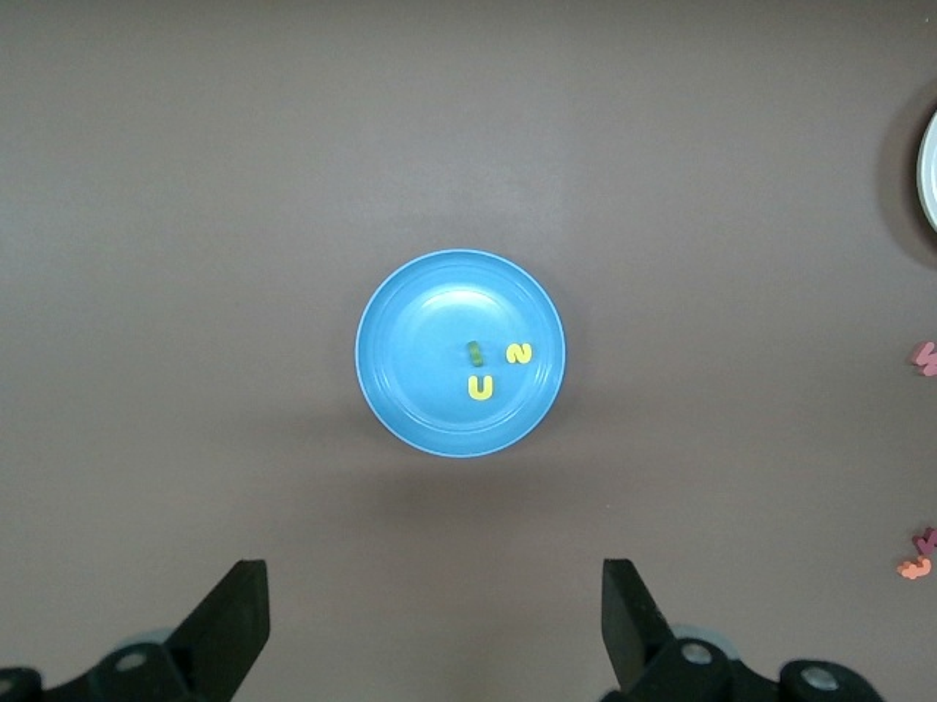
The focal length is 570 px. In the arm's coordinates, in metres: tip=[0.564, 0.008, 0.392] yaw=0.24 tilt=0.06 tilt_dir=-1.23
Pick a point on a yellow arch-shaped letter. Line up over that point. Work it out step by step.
Yellow arch-shaped letter: at (486, 394)
Going straight down, the gripper lands at: (460, 363)
Error right in the picture ≈ 0.026 m
Error up in the picture ≈ -0.030 m
Picture right, in the arm's axes = (cos(yaw), sin(yaw)) = (cos(0.24), sin(0.24)) = (0.971, 0.238)
Picture up, in the arm's axes = (-sin(yaw), cos(yaw)) = (-0.238, 0.971)
Move = error right * picture right + error up * picture up = 0.026 * (0.971, 0.238) + (-0.030) * (-0.238, 0.971) = (0.032, -0.023) m
Target = tip + move = (0.564, 0.008) + (0.032, -0.023) = (0.596, -0.015) m
Length of the move = sqrt(0.032^2 + (-0.023)^2) = 0.039 m
Lined up before the move (within 0.02 m)? 0.039 >= 0.02, so no
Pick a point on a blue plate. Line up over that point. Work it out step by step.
Blue plate: at (460, 347)
Going straight down, the gripper lands at: (460, 363)
Error right in the picture ≈ 0.001 m
Error up in the picture ≈ 0.015 m
Picture right, in the arm's axes = (cos(yaw), sin(yaw)) = (cos(0.24), sin(0.24)) = (0.971, 0.238)
Picture up, in the arm's axes = (-sin(yaw), cos(yaw)) = (-0.238, 0.971)
Move = error right * picture right + error up * picture up = 0.001 * (0.971, 0.238) + 0.015 * (-0.238, 0.971) = (-0.003, 0.015) m
Target = tip + move = (0.564, 0.008) + (-0.003, 0.015) = (0.561, 0.023) m
Length of the move = sqrt((-0.003)^2 + 0.015^2) = 0.015 m
Lined up before the move (within 0.02 m)? 0.015 < 0.02, so yes
